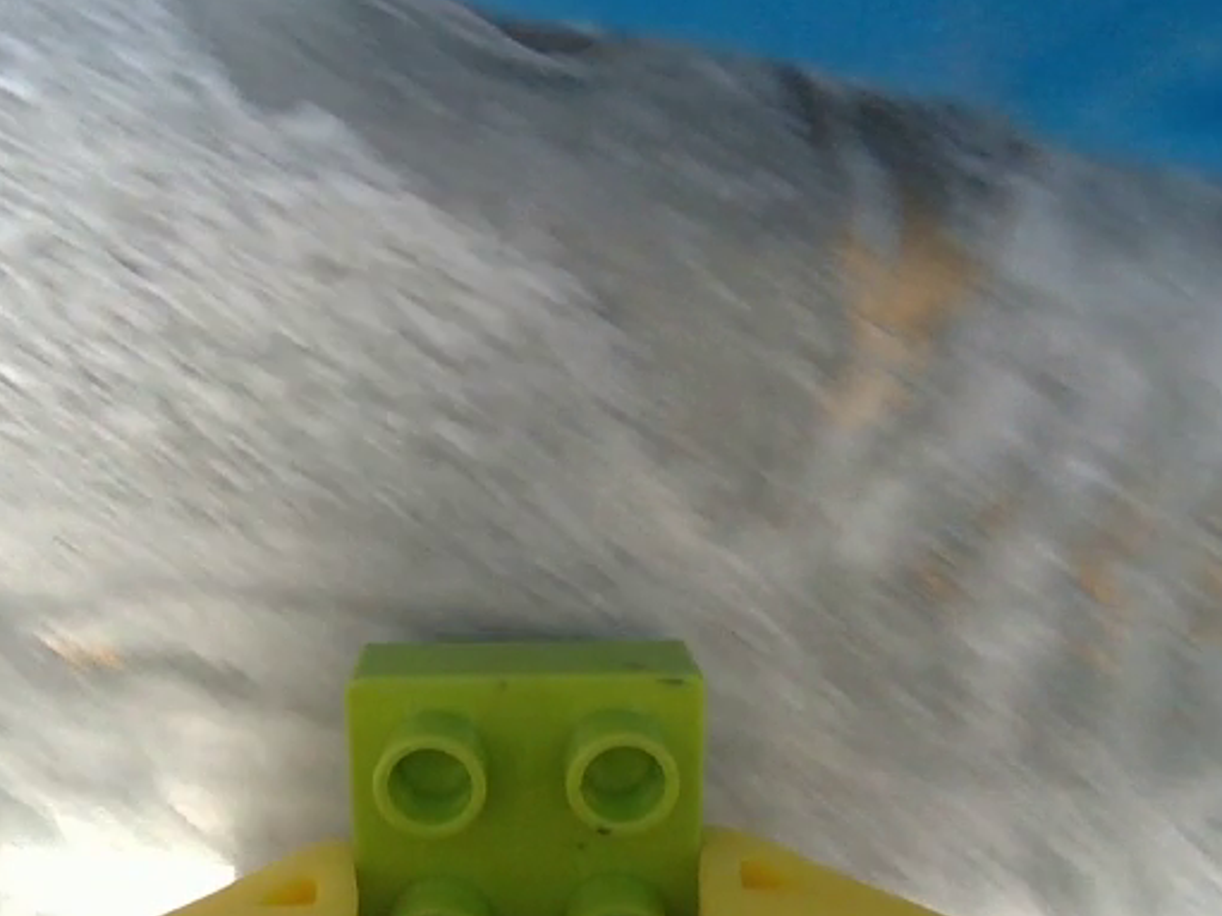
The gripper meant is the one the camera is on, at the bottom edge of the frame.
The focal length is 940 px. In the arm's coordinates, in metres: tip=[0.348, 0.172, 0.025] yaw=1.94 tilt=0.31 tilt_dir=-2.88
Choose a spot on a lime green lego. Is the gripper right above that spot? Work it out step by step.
Lime green lego: at (524, 826)
Spot straight below the gripper: (525, 890)
Offset right in the picture ≈ 0.000 m
Offset up in the picture ≈ 0.013 m
Picture right, in the arm's axes = (cos(yaw), sin(yaw)) = (cos(1.94), sin(1.94)) = (-0.361, 0.933)
Picture up, in the arm's axes = (-sin(yaw), cos(yaw)) = (-0.933, -0.361)
Move = offset right * picture right + offset up * picture up = 0.000 * (-0.361, 0.933) + 0.013 * (-0.933, -0.361) = (-0.012, -0.005) m
Goal = tip + move = (0.348, 0.172) + (-0.012, -0.005) = (0.336, 0.167) m
Length of the move = sqrt((-0.012)^2 + (-0.005)^2) = 0.013 m
Lined up (within 0.02 m)? 0.013 < 0.02, so yes
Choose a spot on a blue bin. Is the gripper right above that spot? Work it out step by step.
Blue bin: at (1041, 32)
Spot straight below the gripper: (525, 890)
Offset right in the picture ≈ 0.050 m
Offset up in the picture ≈ 0.082 m
Picture right, in the arm's axes = (cos(yaw), sin(yaw)) = (cos(1.94), sin(1.94)) = (-0.361, 0.933)
Picture up, in the arm's axes = (-sin(yaw), cos(yaw)) = (-0.933, -0.361)
Move = offset right * picture right + offset up * picture up = 0.050 * (-0.361, 0.933) + 0.082 * (-0.933, -0.361) = (-0.095, 0.017) m
Goal = tip + move = (0.348, 0.172) + (-0.095, 0.017) = (0.253, 0.189) m
Length of the move = sqrt((-0.095)^2 + 0.017^2) = 0.097 m
Lined up (within 0.02 m)? 0.097 >= 0.02, so no
